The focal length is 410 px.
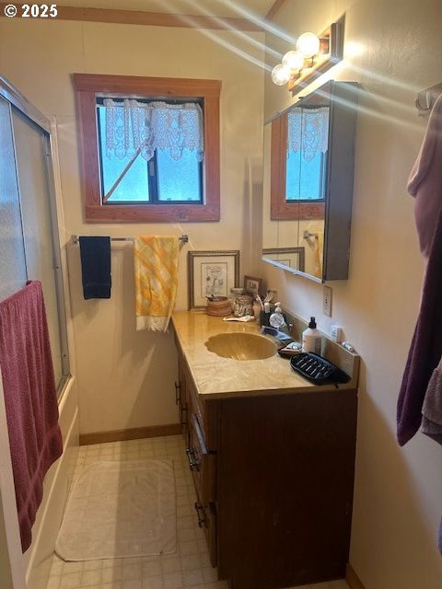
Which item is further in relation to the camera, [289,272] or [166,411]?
[166,411]

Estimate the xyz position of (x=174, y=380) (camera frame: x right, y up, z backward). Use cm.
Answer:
(-30, -56, -266)

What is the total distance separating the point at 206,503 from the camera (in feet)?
5.07

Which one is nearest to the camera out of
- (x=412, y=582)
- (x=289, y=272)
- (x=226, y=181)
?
(x=412, y=582)

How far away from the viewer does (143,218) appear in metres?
2.41

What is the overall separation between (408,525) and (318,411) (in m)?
0.43

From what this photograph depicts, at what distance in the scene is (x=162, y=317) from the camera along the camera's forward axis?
2.46 meters

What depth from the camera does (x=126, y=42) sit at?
2234 millimetres

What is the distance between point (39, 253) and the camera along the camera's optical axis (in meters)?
1.97

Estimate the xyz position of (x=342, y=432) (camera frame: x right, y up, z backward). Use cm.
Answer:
(45, -52, -154)

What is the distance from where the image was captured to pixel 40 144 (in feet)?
6.85

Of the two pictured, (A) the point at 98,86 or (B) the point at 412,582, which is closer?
(B) the point at 412,582

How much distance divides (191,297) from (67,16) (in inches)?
65.4

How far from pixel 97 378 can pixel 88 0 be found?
2.08m

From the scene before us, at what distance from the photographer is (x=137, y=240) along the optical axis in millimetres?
2359

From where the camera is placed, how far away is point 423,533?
1197 millimetres

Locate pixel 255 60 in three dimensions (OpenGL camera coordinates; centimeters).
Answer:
(20, 137, -239)

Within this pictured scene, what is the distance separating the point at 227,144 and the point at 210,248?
2.06 feet

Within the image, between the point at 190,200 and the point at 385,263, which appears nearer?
the point at 385,263

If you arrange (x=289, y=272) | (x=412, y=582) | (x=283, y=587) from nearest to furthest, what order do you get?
(x=412, y=582)
(x=283, y=587)
(x=289, y=272)

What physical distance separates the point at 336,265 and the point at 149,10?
5.78 feet

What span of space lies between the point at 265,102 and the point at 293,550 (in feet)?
7.50

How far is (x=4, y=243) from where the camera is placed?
150 cm
